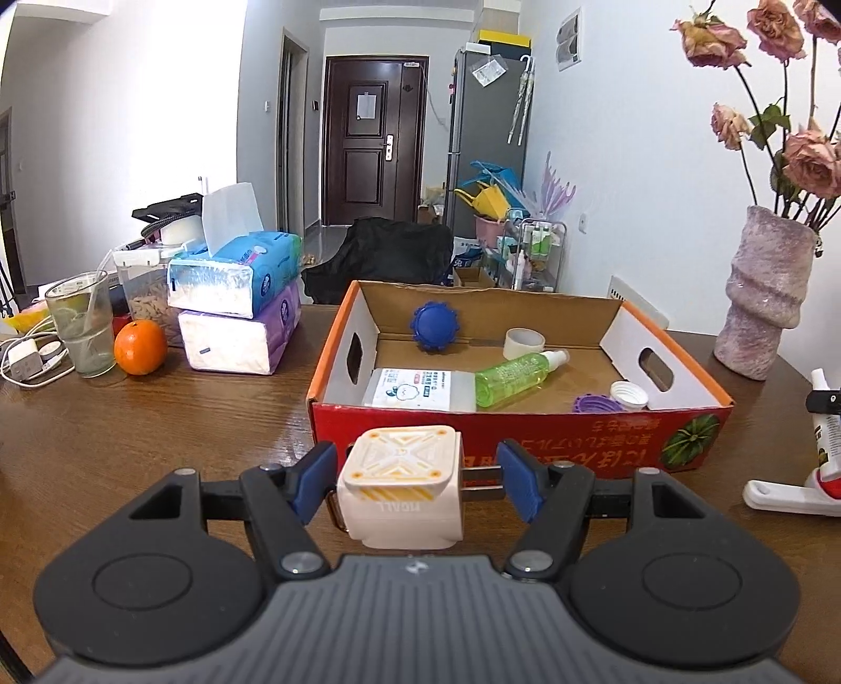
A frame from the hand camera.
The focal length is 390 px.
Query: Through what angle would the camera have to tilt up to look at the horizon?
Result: 28°.
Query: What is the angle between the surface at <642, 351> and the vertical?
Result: 13°.
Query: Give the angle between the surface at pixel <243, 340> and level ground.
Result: 90°.
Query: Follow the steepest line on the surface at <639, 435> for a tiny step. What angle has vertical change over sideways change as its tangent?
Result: 89°.
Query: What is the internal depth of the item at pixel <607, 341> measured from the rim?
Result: 2.8 in.
